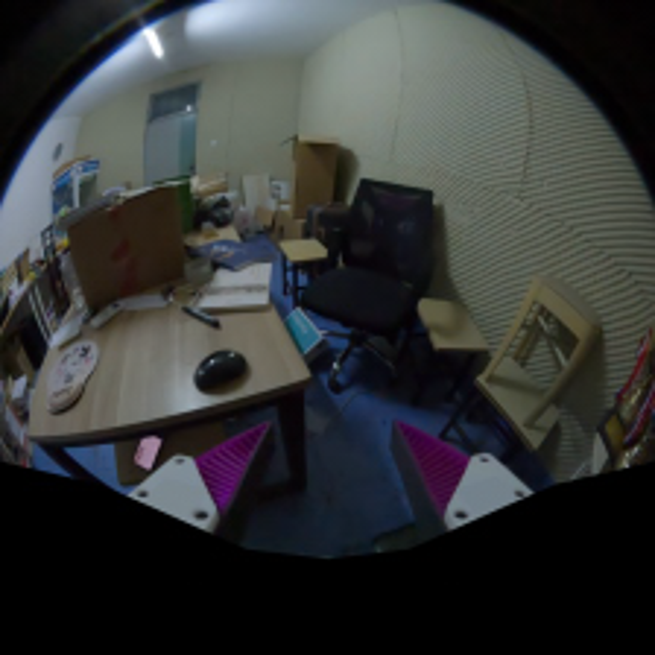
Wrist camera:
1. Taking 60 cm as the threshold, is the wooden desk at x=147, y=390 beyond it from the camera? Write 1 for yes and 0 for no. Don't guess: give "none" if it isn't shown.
0
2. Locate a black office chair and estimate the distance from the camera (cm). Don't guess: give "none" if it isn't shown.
x=372, y=270, 144.1 cm
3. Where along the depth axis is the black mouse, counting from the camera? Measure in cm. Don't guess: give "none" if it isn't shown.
Approximately 41.2 cm.
